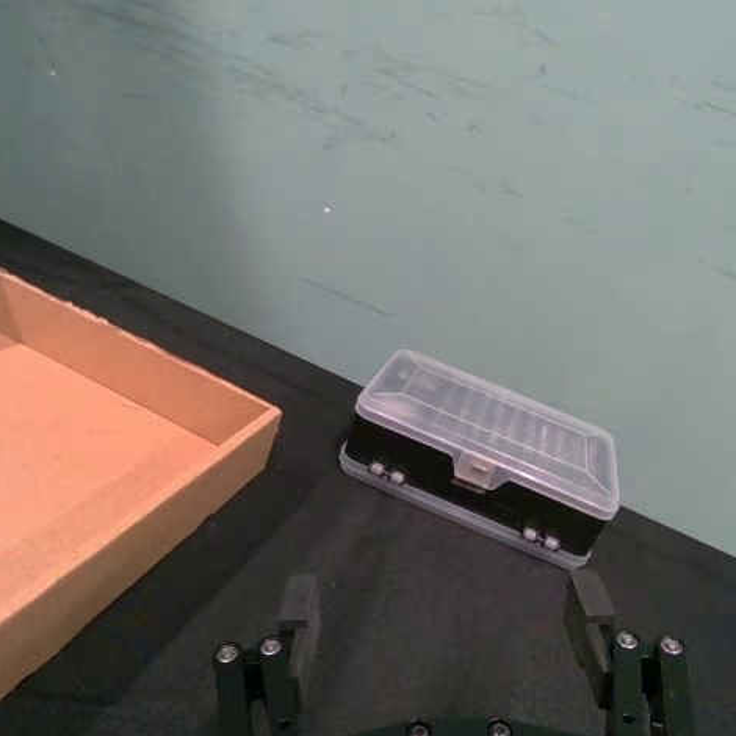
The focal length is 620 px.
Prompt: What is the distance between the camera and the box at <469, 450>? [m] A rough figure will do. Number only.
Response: 0.34

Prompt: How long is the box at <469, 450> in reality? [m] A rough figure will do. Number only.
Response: 0.15

